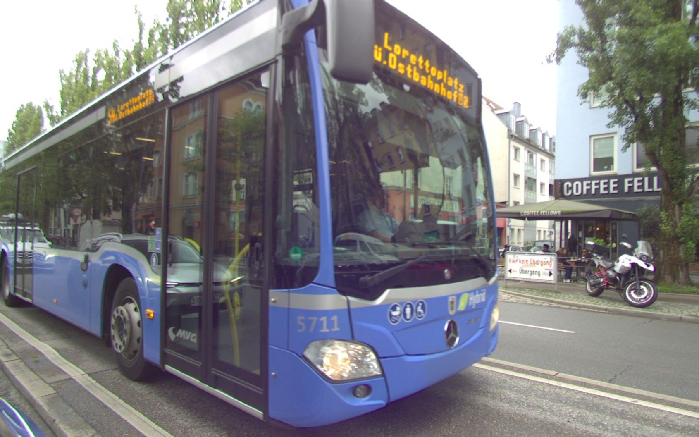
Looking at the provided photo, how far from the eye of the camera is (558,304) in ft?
31.3

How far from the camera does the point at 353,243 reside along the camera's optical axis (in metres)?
4.31

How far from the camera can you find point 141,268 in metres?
3.52

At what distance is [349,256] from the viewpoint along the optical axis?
2747 mm

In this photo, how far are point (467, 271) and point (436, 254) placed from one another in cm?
67

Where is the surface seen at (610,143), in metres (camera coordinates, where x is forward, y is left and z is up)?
(18.84, -12.02, 3.35)

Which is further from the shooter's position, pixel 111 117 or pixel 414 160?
pixel 111 117

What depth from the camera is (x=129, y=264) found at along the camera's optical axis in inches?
141

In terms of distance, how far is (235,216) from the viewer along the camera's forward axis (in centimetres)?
246

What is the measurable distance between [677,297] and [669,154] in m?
4.42

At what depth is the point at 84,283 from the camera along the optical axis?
4546 millimetres

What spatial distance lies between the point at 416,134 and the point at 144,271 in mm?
2665

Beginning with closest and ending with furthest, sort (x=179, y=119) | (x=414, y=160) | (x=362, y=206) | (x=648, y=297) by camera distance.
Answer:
1. (x=179, y=119)
2. (x=414, y=160)
3. (x=362, y=206)
4. (x=648, y=297)

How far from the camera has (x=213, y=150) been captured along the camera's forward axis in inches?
250

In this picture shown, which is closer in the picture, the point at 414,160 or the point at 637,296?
the point at 414,160

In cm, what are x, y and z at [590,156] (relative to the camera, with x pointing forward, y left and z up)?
(1932, -1134, 286)

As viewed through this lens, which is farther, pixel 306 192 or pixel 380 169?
pixel 380 169

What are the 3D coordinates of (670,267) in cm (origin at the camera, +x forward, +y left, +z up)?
(1222, -964, -143)

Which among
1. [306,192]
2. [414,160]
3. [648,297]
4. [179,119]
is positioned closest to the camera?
[306,192]

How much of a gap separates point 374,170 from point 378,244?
6.36ft

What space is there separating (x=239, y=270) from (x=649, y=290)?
854 centimetres

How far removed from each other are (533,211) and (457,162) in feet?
38.9

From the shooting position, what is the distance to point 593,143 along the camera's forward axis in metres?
19.3
